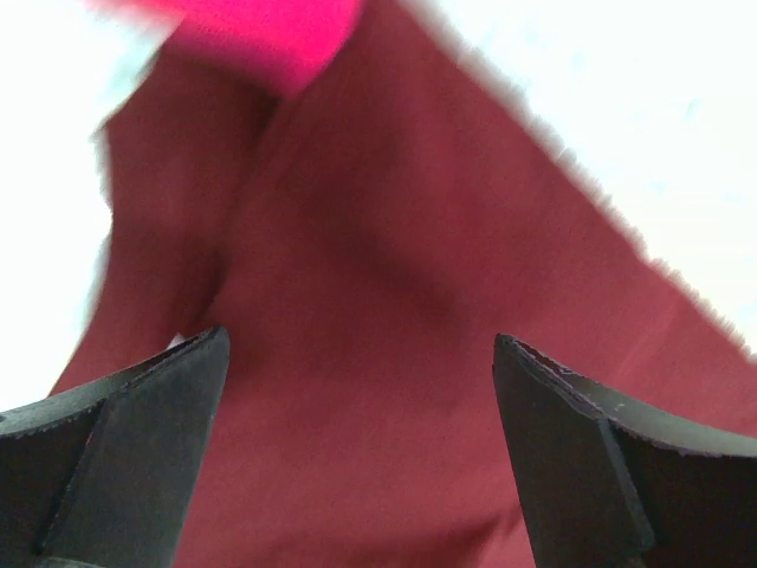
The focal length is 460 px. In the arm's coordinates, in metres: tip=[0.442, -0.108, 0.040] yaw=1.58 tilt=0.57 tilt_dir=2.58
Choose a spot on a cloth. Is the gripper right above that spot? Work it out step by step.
Cloth: pixel (369, 224)
Spot straight below the gripper: (344, 318)
Error right in the image ≈ 0.008 m
Error up in the image ≈ 0.035 m
Image right, in the arm's axes = (cos(yaw), sin(yaw)) = (cos(1.58), sin(1.58)) = (-0.009, 1.000)
Image up, in the arm's axes = (-sin(yaw), cos(yaw)) = (-1.000, -0.009)
Move = error right · image right + error up · image up = 0.008 · (-0.009, 1.000) + 0.035 · (-1.000, -0.009) = (-0.035, 0.008) m
New position = tip + move = (0.442, -0.108) + (-0.035, 0.008) = (0.407, -0.100) m
Distance to move = √((-0.035)² + 0.008²) = 0.036 m
Lined up (within 0.02 m)? 0.036 ≥ 0.02, so no
